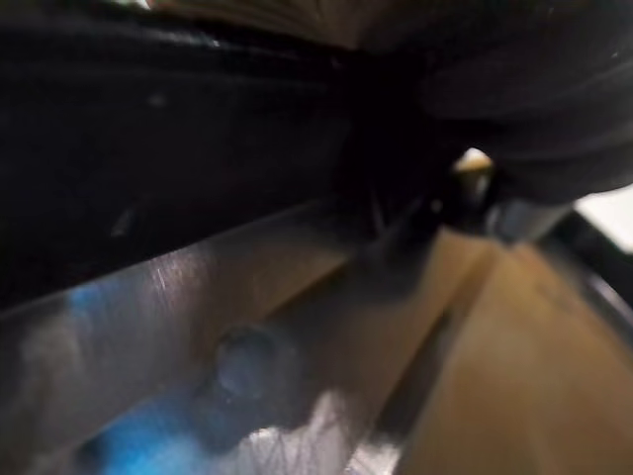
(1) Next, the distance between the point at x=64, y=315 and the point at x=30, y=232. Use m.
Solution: About 0.017 metres apart.
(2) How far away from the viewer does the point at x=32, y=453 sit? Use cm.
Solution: It's about 7.0 centimetres away.
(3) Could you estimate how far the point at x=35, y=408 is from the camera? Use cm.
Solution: Somewhere near 7.5 centimetres.
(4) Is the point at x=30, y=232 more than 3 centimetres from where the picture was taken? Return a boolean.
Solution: true
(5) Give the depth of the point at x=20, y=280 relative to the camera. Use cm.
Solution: About 5.3 centimetres.
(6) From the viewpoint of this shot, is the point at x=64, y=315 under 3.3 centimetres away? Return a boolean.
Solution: false
